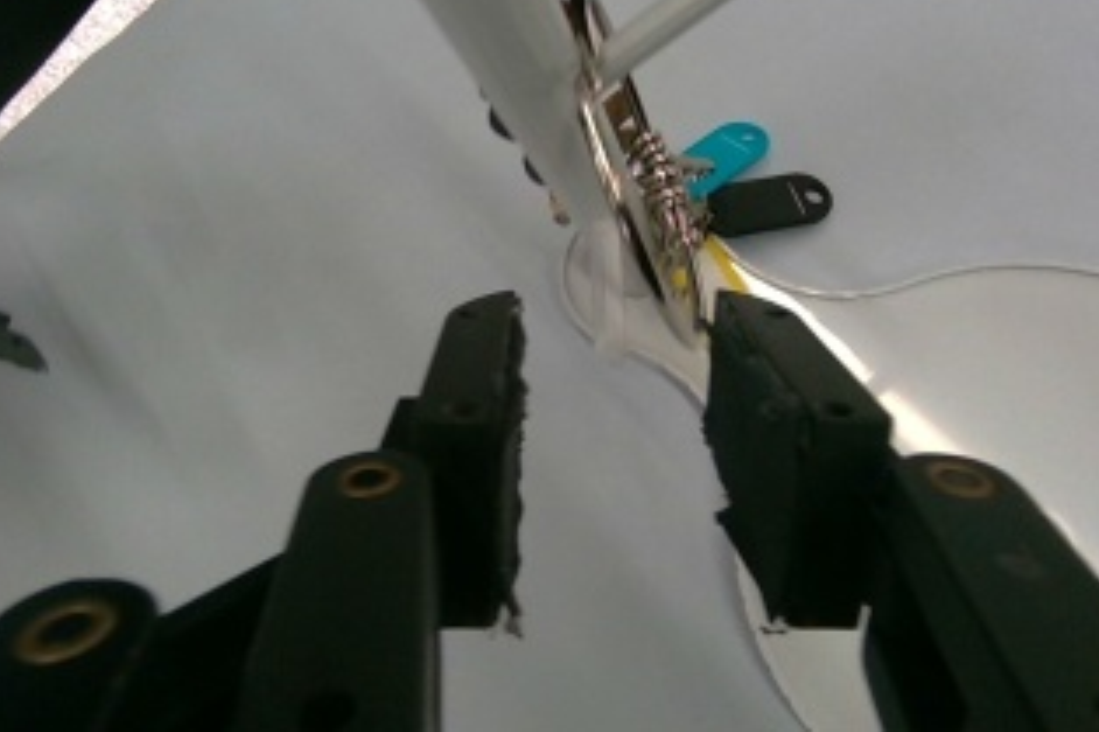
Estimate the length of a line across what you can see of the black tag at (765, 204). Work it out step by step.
Physical size: about 4.2 cm
Opposite edges: (713, 213), (830, 193)
Apparent size = sqrt((830 - 713)^2 + (213 - 193)^2) = 119 px
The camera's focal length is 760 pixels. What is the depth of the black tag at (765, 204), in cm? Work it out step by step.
Distance from the camera = focal length * physical size / apparent size = 760 * 4.2 / 119 = 26.8 cm
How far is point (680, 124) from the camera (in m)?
0.29
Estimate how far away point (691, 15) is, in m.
0.13
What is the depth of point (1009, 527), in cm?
6.3
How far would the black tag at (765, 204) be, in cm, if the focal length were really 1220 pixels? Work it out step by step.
Distance from the camera = focal length * physical size / apparent size = 1220 * 4.2 / 119 = 43.1 cm
